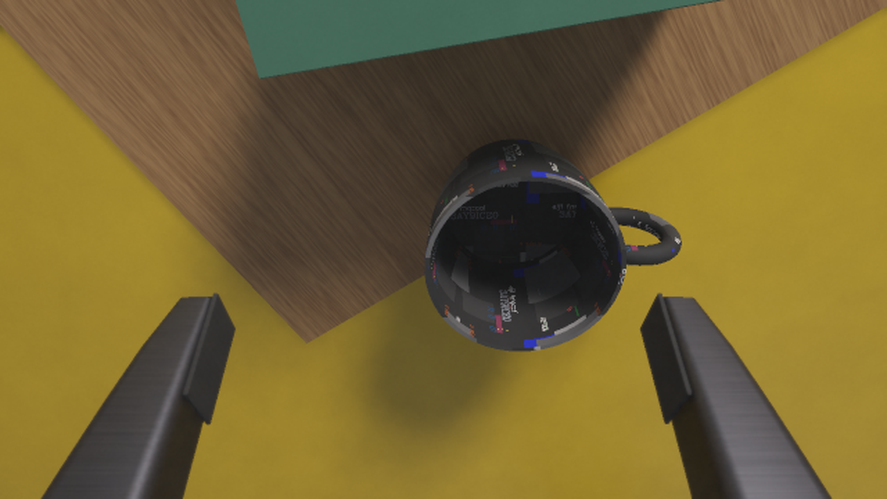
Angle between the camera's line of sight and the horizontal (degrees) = 62
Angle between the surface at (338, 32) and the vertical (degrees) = 90
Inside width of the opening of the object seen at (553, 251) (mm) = 89
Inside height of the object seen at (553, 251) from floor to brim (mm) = 76
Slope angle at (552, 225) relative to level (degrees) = 0
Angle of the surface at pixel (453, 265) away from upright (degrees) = 7
